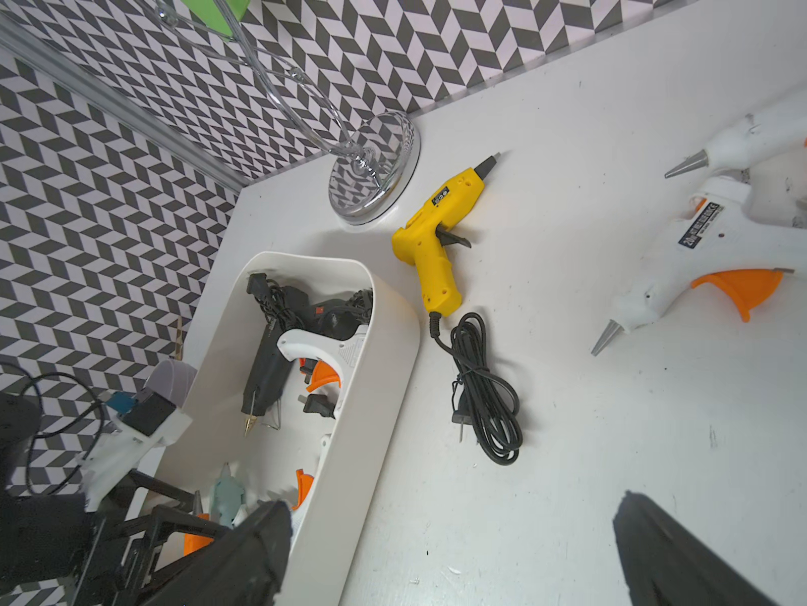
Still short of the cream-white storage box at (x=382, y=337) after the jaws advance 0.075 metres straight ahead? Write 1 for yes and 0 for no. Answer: 1
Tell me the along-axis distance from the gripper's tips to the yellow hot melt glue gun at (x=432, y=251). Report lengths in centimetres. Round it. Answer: Roughly 24 centimetres.
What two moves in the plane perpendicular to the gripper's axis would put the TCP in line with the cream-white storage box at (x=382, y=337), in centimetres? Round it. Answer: Left by 4 centimetres / down by 5 centimetres.
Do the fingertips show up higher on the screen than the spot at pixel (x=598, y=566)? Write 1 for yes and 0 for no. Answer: 1.
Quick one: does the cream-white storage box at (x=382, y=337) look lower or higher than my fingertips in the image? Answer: Higher.
